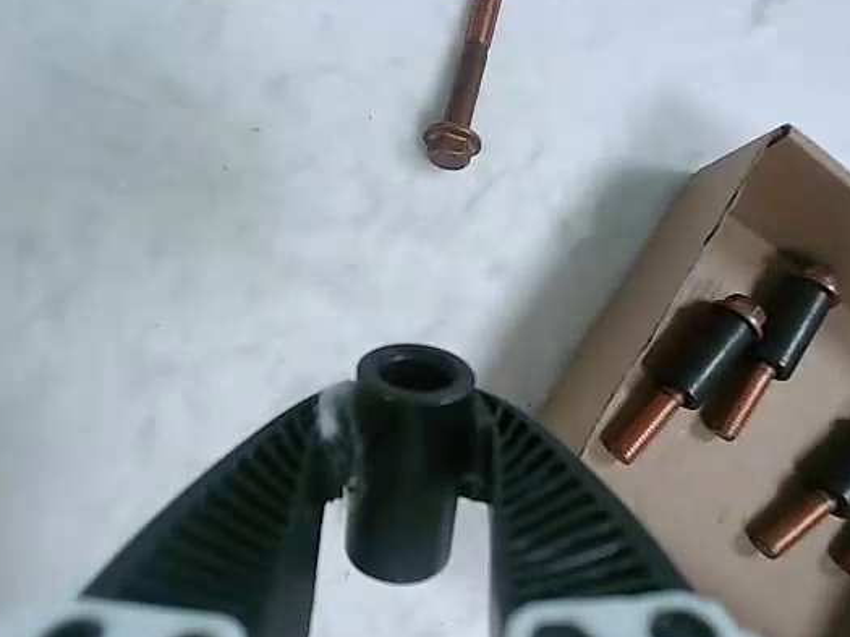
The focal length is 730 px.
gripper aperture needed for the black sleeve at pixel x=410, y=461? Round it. 2 centimeters
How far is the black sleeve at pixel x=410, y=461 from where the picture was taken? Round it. 12 centimeters
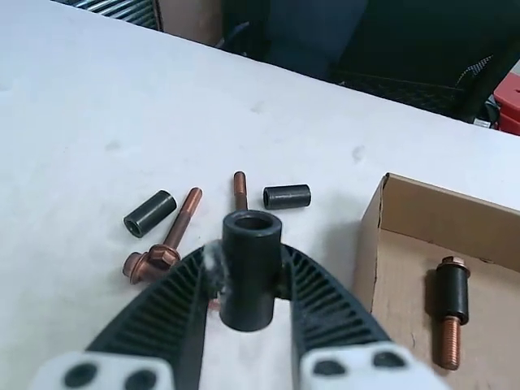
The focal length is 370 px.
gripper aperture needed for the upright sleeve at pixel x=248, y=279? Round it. 2 centimeters
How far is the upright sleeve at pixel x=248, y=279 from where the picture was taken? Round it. 12 centimeters
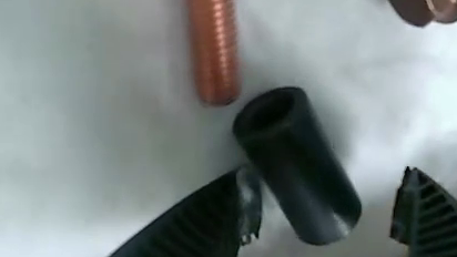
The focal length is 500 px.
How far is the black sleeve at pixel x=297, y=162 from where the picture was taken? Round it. 11 centimeters
